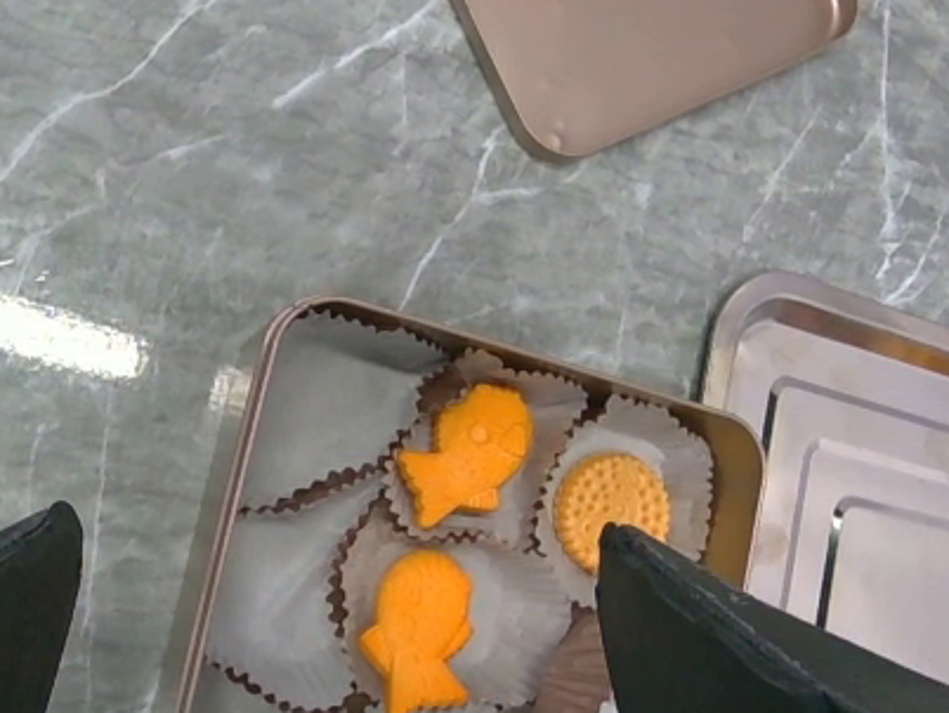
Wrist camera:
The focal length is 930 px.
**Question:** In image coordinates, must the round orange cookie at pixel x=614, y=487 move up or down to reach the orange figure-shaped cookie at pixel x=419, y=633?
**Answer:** down

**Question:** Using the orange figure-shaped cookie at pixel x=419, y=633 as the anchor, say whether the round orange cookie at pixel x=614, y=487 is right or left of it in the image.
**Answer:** right

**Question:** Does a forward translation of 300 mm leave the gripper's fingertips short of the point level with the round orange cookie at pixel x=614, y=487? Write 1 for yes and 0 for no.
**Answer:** 0

